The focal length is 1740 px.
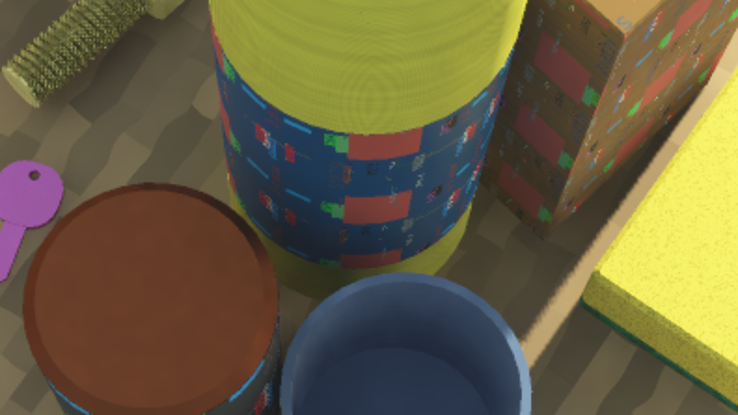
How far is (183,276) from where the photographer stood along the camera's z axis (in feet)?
1.65

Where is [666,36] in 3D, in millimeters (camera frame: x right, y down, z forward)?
(88, -51, 516)

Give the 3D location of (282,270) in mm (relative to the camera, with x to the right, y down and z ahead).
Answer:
(-30, 22, 603)

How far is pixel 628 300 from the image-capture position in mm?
585

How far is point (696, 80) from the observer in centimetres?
62.3

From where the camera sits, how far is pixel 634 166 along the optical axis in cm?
63.9

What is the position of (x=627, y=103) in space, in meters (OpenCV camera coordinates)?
(0.081, -0.033, 0.549)

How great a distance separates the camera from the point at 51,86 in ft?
2.04

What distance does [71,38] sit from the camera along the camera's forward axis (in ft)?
2.04

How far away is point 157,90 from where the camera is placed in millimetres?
642

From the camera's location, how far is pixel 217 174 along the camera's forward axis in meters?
0.63

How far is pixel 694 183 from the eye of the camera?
599 millimetres
